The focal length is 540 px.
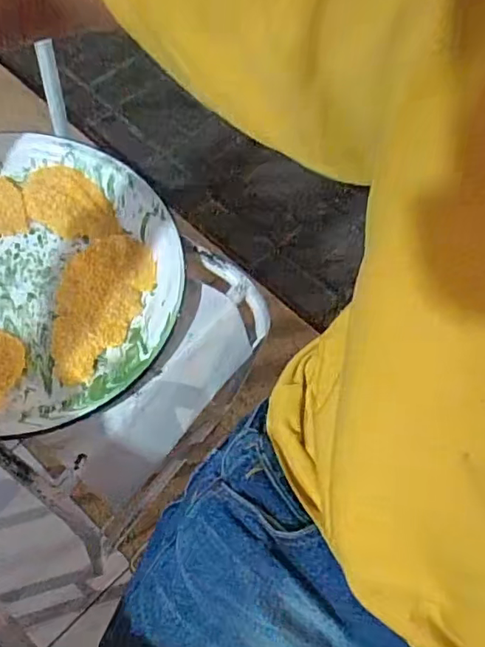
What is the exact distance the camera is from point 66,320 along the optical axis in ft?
1.871

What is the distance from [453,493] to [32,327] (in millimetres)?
443

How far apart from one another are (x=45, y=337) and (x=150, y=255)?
0.515 feet

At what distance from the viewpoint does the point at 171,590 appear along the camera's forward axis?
0.405 metres

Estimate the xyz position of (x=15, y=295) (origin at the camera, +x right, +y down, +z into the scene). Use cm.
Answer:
(-25.8, -3.0, 57.5)

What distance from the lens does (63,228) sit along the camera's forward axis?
0.633 metres

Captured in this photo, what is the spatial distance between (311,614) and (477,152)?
0.325m

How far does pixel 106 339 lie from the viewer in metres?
0.576

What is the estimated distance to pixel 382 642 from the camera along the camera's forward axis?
0.375 m

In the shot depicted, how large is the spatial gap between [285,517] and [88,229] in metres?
0.414

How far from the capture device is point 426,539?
297mm

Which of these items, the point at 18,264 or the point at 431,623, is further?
the point at 18,264

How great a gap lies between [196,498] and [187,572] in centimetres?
6.4

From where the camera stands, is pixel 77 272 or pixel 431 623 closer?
pixel 431 623

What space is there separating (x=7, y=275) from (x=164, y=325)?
196mm

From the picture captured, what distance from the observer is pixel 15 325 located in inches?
21.99

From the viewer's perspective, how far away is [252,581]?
0.385 m

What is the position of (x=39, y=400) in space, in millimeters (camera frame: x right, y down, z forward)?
(-214, 81, 525)

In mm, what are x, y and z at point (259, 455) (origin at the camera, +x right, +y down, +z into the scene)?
(9, 104, 416)

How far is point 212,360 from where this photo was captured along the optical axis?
630 mm
